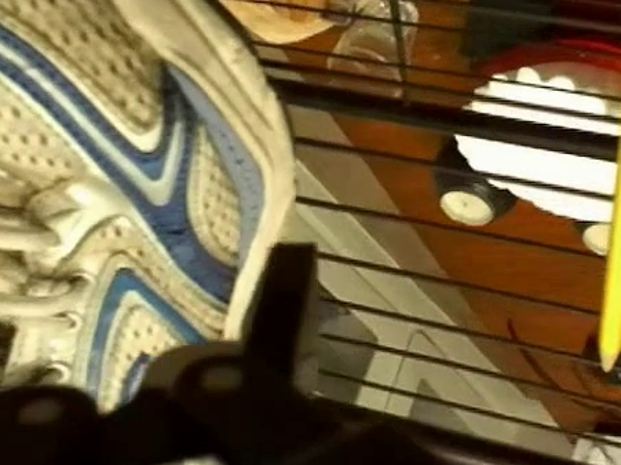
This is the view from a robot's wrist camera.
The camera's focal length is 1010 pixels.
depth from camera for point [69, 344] 26.9 cm.
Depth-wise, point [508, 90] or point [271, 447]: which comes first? Point [271, 447].
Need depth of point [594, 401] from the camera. 98.4 cm.
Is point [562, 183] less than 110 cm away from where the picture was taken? Yes.
